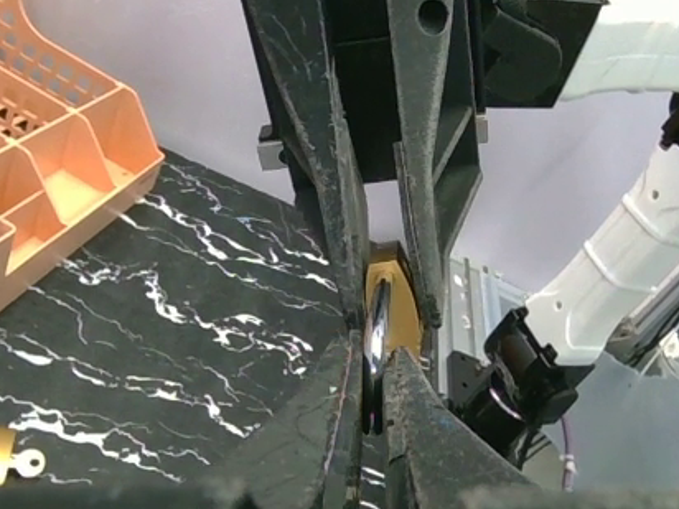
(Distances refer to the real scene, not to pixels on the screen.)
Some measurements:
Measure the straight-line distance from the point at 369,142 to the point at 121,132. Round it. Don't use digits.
fifty-four centimetres
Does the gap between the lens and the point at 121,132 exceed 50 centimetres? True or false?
true
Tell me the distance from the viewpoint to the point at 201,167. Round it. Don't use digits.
eighty-three centimetres
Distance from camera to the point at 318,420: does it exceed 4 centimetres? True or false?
true
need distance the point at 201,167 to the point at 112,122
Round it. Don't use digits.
fourteen centimetres
